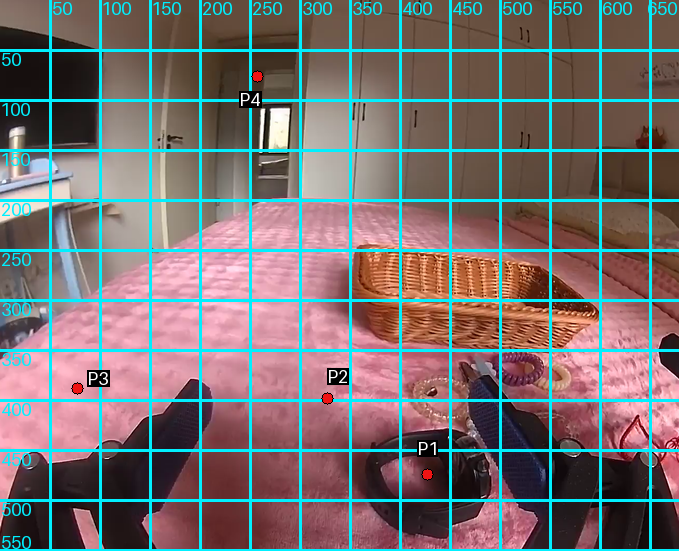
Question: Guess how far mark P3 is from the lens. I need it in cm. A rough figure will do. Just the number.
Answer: 19

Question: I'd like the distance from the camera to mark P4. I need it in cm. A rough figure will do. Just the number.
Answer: 341

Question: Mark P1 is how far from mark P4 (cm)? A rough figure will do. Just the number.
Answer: 433

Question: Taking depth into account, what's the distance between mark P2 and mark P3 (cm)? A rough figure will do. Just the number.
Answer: 22

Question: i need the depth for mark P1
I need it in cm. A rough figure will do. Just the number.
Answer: 16

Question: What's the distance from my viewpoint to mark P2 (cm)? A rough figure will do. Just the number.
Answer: 23

